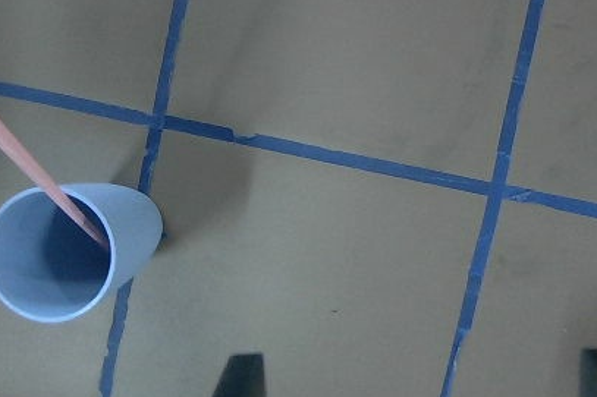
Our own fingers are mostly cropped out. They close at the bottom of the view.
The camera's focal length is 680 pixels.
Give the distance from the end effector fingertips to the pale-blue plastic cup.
35.8 cm

